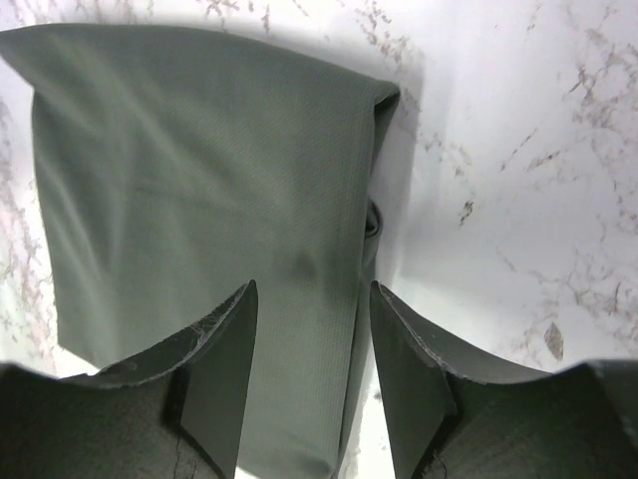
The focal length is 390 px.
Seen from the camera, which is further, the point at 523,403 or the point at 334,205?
the point at 334,205

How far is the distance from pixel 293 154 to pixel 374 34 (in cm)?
5.3

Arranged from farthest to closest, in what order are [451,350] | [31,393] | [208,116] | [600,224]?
[208,116] > [600,224] > [451,350] > [31,393]

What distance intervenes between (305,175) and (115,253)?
140 millimetres

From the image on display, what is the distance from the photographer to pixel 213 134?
0.169 meters

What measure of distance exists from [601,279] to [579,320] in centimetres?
1.6

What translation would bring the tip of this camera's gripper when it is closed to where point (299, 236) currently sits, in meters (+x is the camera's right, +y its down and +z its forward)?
(-0.005, -0.023, 0.011)

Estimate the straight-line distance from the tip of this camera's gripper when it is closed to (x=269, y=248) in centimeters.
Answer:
3.4

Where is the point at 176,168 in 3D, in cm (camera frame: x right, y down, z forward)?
(-6.8, -3.5, 18.9)

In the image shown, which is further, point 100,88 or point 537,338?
point 100,88

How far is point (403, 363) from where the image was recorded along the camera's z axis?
0.094 metres

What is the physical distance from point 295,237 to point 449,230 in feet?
0.199

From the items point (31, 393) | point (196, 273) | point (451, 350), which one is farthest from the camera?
point (196, 273)

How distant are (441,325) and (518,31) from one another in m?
0.107

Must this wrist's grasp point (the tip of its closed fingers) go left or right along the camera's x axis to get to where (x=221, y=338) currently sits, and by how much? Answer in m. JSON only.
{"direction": "left", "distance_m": 0.021}

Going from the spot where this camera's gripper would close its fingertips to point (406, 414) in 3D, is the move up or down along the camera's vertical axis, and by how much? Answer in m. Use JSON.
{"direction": "down", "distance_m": 0.021}

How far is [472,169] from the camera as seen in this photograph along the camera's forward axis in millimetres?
137

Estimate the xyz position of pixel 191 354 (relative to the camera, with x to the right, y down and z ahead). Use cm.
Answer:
(-2.7, 2.4, 8.3)

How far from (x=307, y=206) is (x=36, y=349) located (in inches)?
15.08

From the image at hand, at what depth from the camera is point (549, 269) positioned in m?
0.132

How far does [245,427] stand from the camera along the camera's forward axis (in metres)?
0.208

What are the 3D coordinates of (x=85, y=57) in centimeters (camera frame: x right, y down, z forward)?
(-11.9, -9.4, 19.8)

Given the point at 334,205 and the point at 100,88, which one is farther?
the point at 100,88

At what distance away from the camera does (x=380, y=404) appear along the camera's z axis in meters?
0.184

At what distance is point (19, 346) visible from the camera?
408 mm

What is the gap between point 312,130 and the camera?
0.470 ft

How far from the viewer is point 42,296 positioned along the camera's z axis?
348 millimetres
